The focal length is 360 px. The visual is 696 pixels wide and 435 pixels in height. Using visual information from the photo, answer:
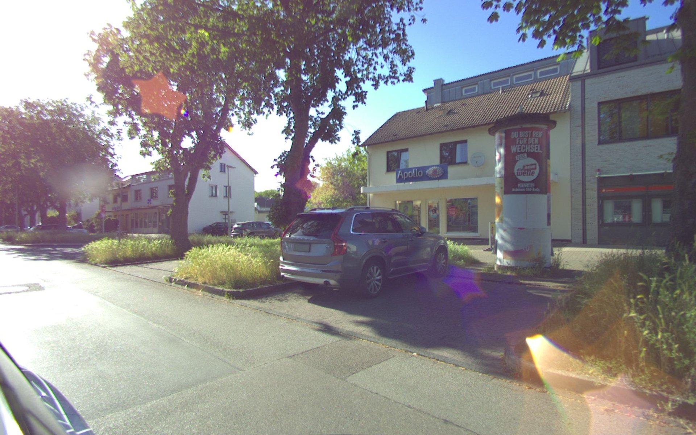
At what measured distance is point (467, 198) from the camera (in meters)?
19.9

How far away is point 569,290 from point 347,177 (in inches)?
1728

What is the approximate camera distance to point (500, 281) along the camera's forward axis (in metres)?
8.33

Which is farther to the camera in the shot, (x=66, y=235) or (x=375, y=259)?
(x=66, y=235)

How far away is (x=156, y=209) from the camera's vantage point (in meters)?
41.6

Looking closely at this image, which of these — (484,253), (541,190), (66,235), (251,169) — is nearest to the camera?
(541,190)

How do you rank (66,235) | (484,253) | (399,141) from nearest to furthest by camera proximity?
(484,253), (399,141), (66,235)

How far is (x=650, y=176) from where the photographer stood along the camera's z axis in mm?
14724

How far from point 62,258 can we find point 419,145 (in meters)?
18.3

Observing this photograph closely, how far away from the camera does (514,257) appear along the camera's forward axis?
941cm

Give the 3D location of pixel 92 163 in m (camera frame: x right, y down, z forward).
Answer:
(-21.53, -4.38, 31.08)

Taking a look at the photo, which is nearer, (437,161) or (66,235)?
(437,161)

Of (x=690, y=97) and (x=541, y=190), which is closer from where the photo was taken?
(x=690, y=97)

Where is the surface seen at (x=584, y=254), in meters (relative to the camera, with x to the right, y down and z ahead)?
(8.21, 1.26, 12.29)

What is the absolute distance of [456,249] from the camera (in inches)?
436

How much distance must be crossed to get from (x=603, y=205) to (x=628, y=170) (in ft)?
5.42

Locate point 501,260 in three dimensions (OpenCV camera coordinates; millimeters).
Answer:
(5125, 1375, 11690)

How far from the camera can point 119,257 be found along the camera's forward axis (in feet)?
43.9

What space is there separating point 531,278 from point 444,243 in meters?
2.12

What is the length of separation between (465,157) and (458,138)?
1.14 m

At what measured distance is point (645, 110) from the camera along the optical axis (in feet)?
16.7

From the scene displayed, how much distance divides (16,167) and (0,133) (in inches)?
101

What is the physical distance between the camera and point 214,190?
42.6 metres
